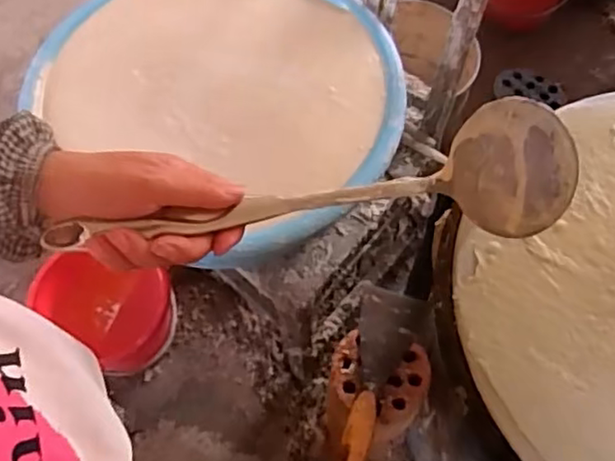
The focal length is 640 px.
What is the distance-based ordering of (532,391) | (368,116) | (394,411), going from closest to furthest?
1. (532,391)
2. (394,411)
3. (368,116)

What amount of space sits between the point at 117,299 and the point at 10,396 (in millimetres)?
911

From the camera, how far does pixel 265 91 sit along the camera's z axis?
928mm

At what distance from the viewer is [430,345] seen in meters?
0.659

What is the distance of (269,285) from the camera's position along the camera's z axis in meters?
0.970

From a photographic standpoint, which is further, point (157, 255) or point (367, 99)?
point (367, 99)

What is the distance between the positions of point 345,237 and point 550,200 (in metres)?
0.591

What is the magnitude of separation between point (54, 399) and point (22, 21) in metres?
1.882

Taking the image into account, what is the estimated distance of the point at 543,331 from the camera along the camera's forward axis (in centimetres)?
48.0

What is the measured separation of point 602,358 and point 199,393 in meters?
1.051

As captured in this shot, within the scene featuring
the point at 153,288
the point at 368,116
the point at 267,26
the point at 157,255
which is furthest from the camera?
the point at 153,288

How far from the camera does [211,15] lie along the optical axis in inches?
39.09

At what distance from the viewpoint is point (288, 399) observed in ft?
4.457

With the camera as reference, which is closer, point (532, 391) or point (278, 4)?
point (532, 391)

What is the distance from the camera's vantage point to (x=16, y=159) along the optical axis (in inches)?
14.74

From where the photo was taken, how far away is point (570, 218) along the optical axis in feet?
1.689

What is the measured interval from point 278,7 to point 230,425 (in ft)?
2.745

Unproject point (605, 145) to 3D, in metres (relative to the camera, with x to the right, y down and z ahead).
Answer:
(0.257, -0.073, 0.542)

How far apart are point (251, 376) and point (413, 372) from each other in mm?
801

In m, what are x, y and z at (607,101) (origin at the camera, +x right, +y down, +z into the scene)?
(0.272, -0.117, 0.567)

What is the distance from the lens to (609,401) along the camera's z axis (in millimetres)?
456

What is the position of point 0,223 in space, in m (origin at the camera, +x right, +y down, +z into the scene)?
(-0.177, -0.004, 0.378)

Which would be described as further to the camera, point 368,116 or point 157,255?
point 368,116
